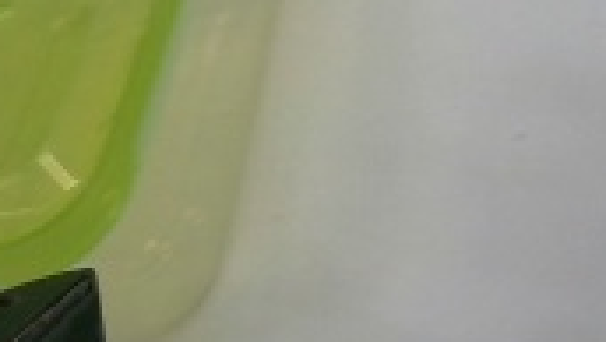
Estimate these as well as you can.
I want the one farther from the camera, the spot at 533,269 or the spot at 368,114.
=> the spot at 368,114
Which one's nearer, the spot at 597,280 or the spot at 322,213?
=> the spot at 597,280
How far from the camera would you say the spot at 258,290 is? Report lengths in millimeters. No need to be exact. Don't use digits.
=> one hundred seventy-two millimetres
